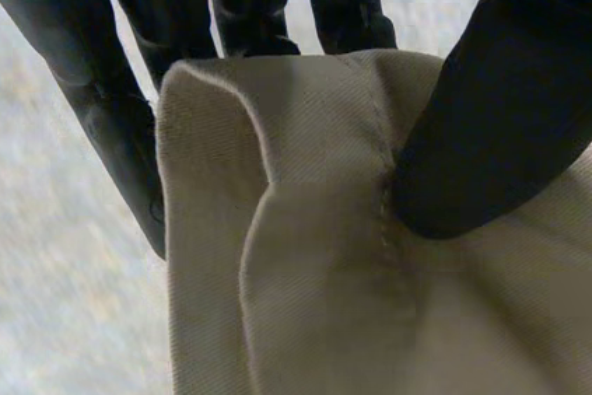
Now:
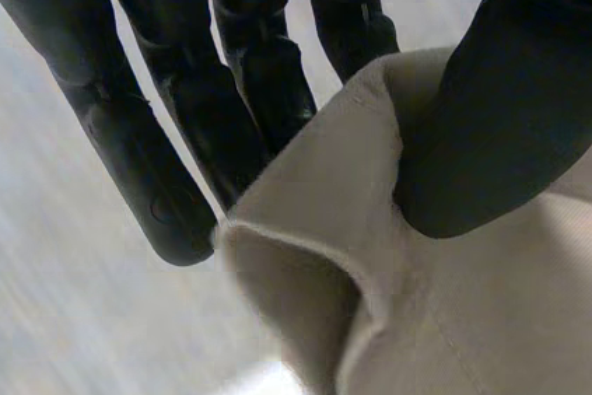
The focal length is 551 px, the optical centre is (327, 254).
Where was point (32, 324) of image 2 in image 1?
out of view
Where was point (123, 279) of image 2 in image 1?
[50, 312]
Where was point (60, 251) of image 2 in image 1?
out of view
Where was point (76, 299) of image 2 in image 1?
[2, 331]
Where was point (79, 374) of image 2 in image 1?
out of view
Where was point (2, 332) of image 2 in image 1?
out of view
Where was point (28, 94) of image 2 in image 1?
out of view
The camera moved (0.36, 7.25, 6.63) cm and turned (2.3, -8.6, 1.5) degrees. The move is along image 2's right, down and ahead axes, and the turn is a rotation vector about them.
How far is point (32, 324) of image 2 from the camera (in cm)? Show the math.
Match in image 1: out of view, so can't triangulate
Depth: about 58.9 cm
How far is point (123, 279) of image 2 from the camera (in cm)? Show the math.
Match in image 1: (50, 312)
Lens distortion: small
Corrected for the turn = (50, 312) rotated by (-2.3, 8.6, -1.5) degrees = (148, 336)
Shift in y = 336 - 279 = 57 px
Pixels from centre = 336 - 254 = 82 px
Depth = (focal length * move down - pixels from centre * move ahead) / shift = (551 * 7.25 - 82 * 6.63) / 57 = (3994.75 - 543.66) / 57 = 3451.09 / 57 = 60.5 cm
